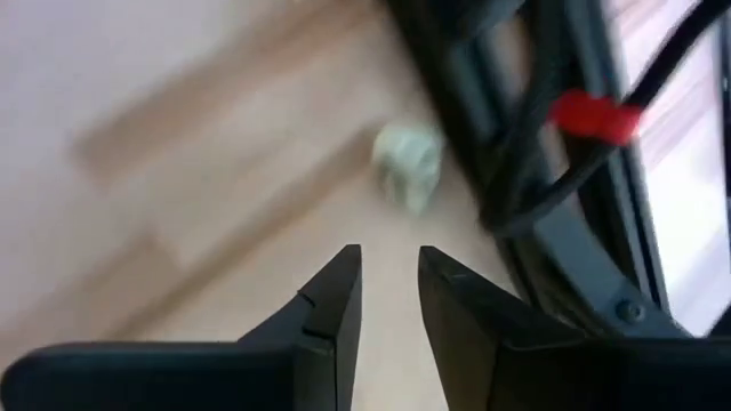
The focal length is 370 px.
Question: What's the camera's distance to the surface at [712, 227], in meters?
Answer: It's roughly 0.265 meters from the lens.

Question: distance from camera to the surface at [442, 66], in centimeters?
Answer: Somewhere near 11.4 centimeters.

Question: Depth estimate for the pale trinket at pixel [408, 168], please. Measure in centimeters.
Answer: It's about 13.6 centimeters away.

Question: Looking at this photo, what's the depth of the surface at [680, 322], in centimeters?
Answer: The surface at [680, 322] sits about 27.0 centimeters away.

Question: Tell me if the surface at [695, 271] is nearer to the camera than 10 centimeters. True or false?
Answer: False

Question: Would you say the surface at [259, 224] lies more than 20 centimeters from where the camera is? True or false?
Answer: False

